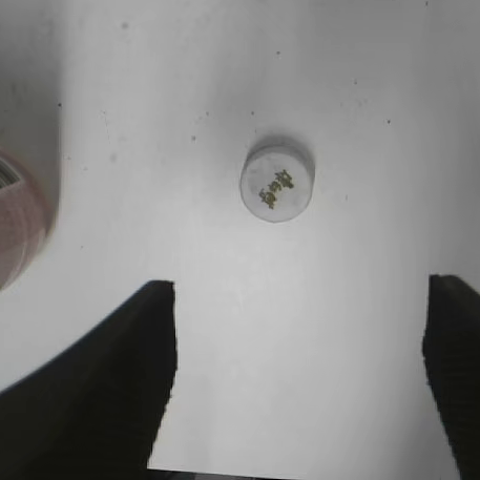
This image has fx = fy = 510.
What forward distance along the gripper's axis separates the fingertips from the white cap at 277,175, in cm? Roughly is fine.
9 cm
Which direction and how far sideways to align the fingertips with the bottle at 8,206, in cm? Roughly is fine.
Left: 11 cm
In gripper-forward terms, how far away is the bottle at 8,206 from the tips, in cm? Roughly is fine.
7 cm
